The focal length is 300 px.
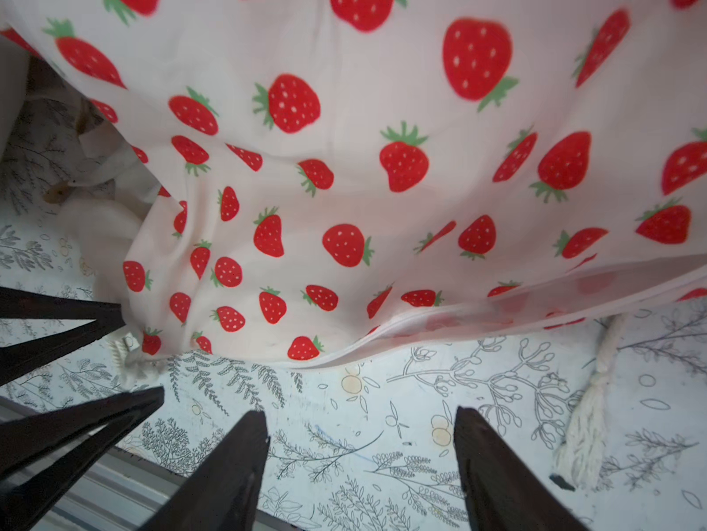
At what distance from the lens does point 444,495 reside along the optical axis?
0.176 meters

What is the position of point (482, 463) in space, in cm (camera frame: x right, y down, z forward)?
(3.3, 4.7, 7.6)

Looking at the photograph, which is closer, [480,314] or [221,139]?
[221,139]

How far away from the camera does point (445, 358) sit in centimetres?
16.6

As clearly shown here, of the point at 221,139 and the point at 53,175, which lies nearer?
the point at 221,139

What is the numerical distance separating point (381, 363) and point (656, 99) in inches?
6.12

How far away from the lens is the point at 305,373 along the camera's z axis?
0.633 ft

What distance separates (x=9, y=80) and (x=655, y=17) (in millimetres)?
331

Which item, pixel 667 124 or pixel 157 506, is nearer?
pixel 667 124

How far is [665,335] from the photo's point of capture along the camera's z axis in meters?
0.135

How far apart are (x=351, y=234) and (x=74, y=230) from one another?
0.791 feet

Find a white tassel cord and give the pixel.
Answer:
[582,414]

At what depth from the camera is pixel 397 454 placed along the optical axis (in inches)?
7.16

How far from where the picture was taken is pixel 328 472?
197mm

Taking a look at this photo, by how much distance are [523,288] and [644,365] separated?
0.066 metres

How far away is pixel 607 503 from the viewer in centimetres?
15.1

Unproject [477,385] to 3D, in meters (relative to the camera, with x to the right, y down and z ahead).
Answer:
(0.068, 0.062, 0.163)

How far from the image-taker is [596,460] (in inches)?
5.88
